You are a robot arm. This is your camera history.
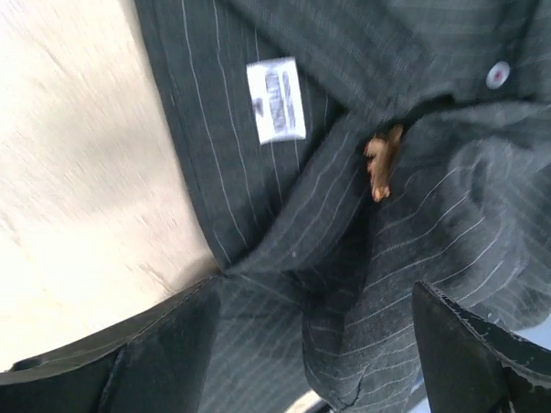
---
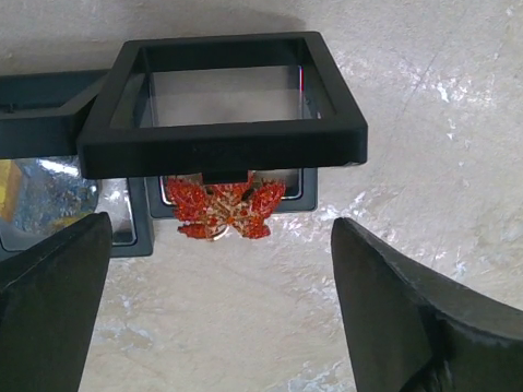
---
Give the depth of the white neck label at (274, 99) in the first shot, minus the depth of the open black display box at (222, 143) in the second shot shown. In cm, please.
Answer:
6.3
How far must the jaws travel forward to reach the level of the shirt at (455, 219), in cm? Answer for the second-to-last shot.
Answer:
3.3
